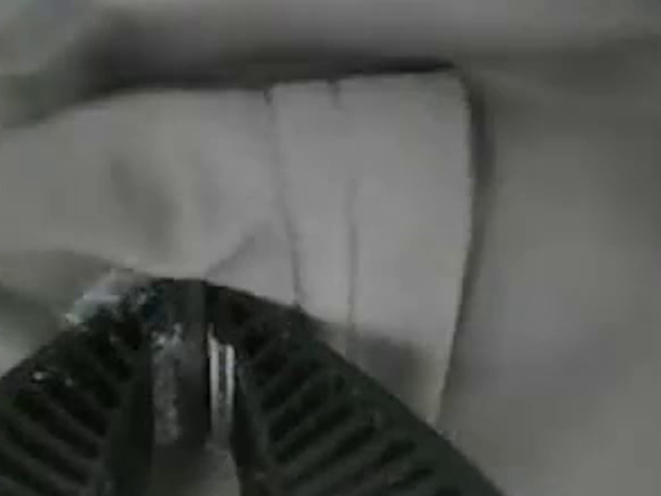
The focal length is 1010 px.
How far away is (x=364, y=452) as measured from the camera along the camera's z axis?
10.1cm

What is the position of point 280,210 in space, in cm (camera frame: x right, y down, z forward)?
(-0.6, -0.5, 12.5)

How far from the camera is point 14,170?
0.396 ft

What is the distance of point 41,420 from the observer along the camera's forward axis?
0.339 feet

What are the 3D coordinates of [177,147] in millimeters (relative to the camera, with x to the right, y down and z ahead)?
(-18, -12, 121)

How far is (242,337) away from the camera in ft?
0.390

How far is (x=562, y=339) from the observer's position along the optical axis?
13.8 cm

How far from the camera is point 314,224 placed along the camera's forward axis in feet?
0.414

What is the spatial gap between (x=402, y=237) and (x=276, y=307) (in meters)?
0.018

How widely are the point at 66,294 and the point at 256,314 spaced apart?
0.024 m

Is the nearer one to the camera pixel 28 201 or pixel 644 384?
pixel 28 201

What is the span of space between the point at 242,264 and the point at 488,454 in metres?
0.042

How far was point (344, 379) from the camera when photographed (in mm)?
112

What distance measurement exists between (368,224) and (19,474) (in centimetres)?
5.2

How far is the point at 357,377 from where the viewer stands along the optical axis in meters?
0.113

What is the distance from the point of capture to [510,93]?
5.25 inches

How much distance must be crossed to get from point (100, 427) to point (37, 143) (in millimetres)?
37

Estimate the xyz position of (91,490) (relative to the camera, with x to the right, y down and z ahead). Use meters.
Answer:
(-0.022, 0.022, 0.096)

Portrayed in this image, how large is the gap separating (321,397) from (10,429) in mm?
32
